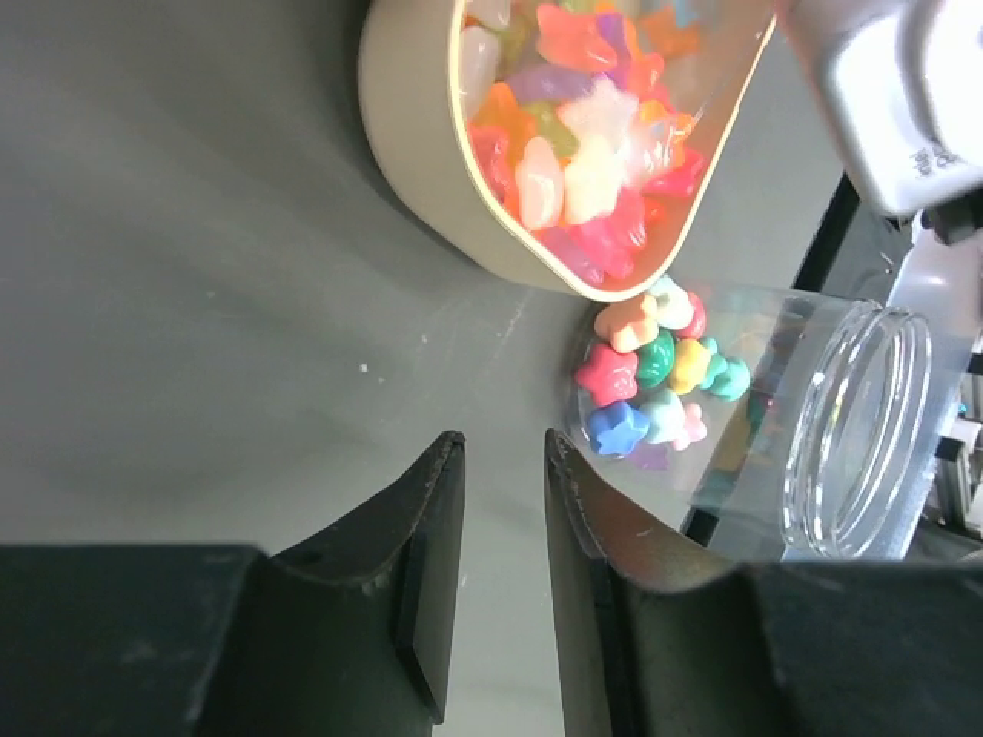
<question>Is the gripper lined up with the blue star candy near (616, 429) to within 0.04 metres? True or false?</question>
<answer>false</answer>
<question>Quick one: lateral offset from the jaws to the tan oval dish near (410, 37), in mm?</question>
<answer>Just about 20 millimetres left.</answer>
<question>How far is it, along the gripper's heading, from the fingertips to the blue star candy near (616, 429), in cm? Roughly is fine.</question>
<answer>Approx. 5 centimetres.</answer>
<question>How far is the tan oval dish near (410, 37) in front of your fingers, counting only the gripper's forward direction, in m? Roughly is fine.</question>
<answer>0.05 metres or so.</answer>
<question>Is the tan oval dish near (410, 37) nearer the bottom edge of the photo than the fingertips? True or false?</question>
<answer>False.</answer>
